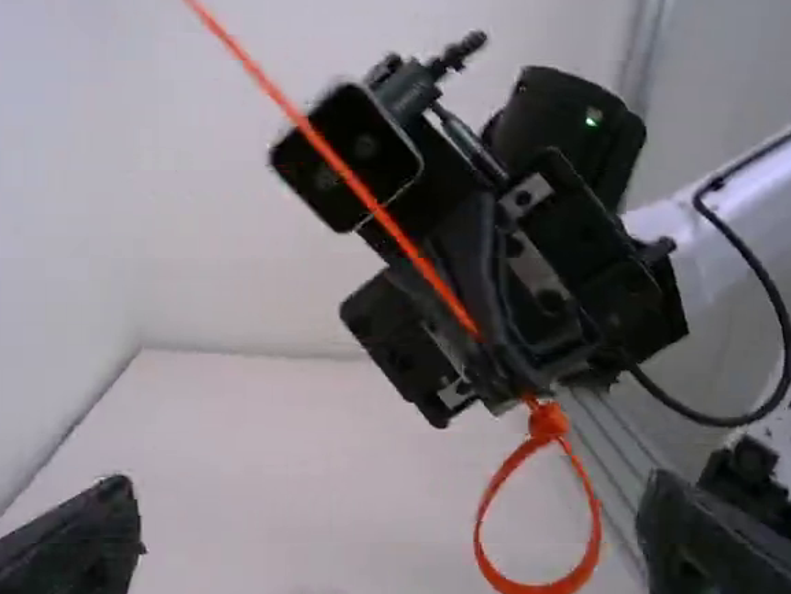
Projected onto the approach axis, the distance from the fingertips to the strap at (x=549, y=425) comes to 3.2cm.
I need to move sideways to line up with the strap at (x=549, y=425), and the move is 3.8cm to the right.
